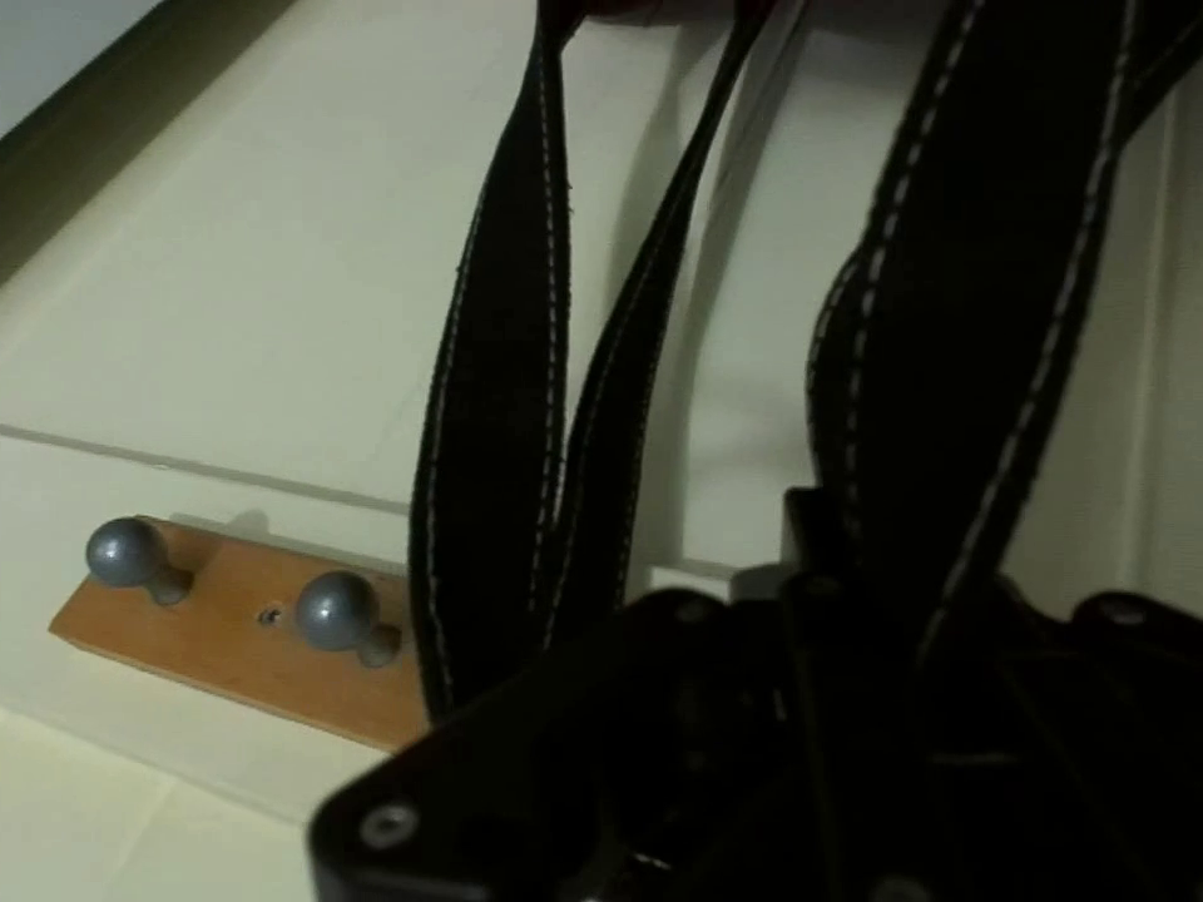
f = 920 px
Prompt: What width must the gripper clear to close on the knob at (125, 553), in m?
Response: 0.017 m

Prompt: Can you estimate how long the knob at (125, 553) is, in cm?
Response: 3.0 cm

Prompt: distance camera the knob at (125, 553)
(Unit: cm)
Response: 24.8 cm

